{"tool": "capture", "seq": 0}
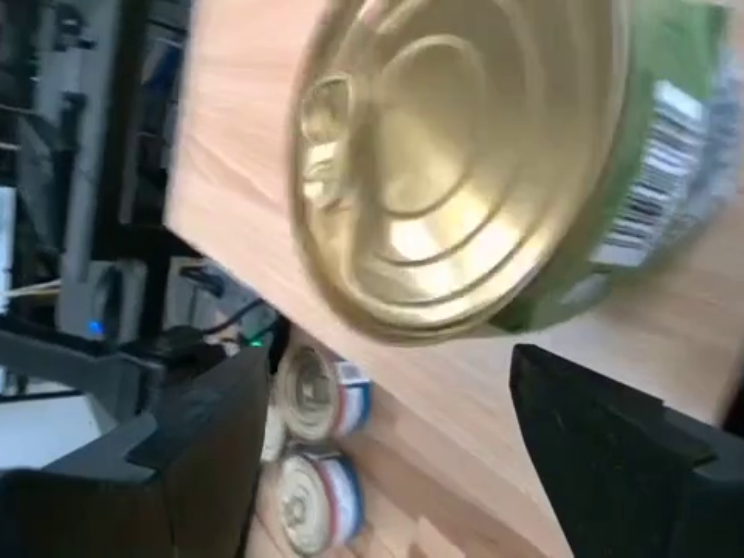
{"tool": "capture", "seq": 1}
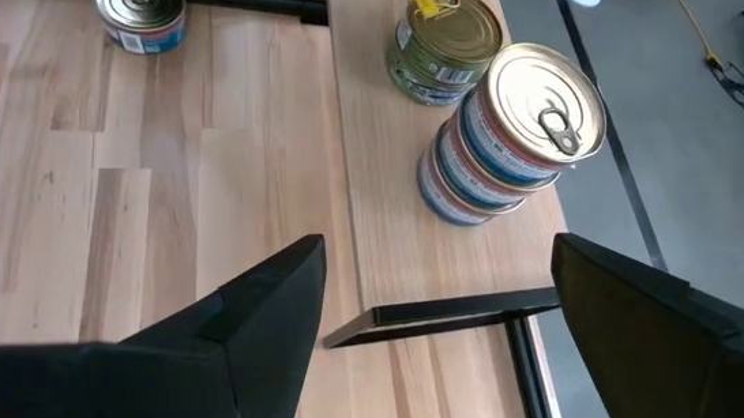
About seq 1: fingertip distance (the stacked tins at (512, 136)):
6 inches
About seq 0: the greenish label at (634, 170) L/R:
right
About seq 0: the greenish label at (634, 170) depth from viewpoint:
3 inches
